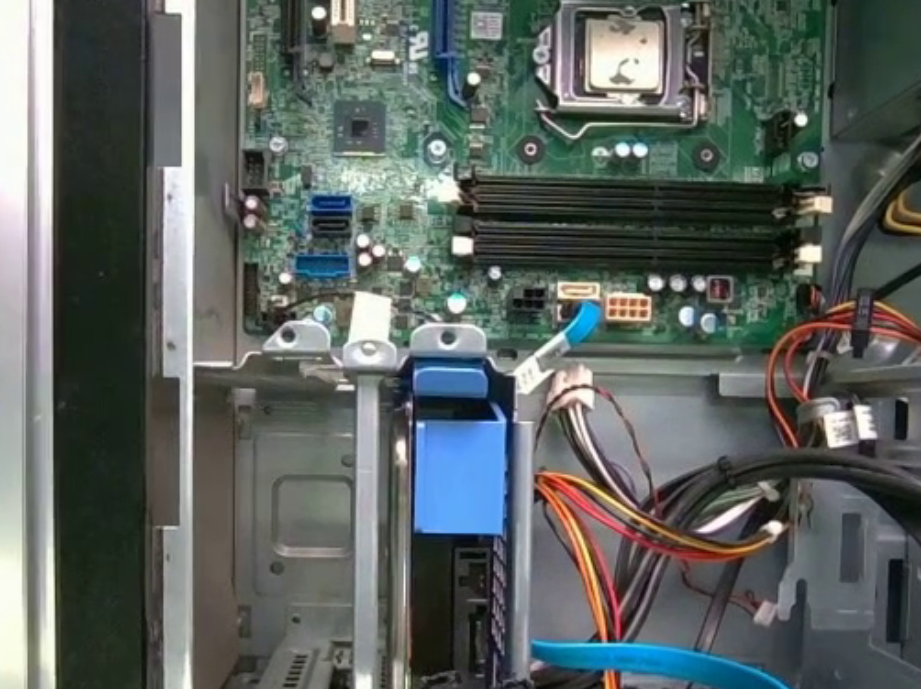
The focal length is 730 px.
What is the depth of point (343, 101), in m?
0.303
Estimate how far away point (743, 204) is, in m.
0.304
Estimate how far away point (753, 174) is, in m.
0.310
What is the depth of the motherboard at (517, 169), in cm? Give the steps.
True span: about 24.5 cm
Edge pixels: (243, 169), (819, 169)
Span in the image = 819 - 243 = 576 px
Distance from the camera = focal length * true span / span in the image = 730 * 24.5 / 576 = 31.1 cm
